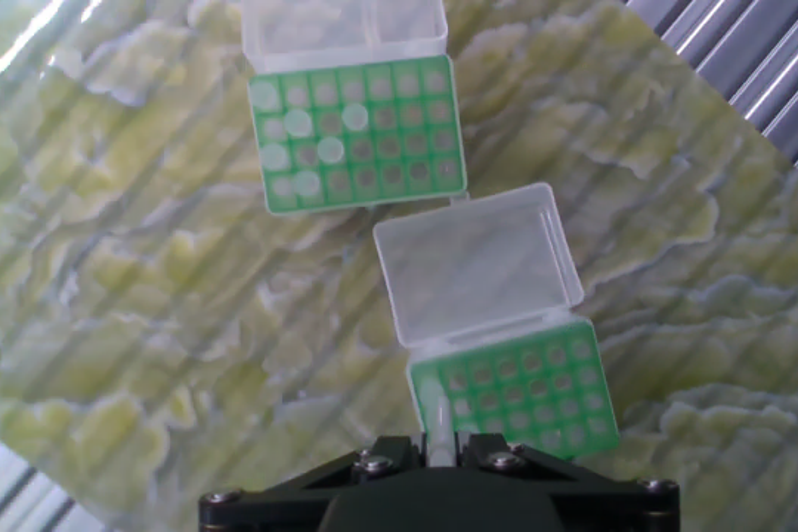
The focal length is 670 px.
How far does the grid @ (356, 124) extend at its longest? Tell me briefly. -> Physically, the grid @ (356, 124) is about 0.122 metres in length.
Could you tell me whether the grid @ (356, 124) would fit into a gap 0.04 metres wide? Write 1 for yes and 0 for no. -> 0
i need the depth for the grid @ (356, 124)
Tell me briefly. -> The camera sees the grid @ (356, 124) at a depth of 0.396 metres.
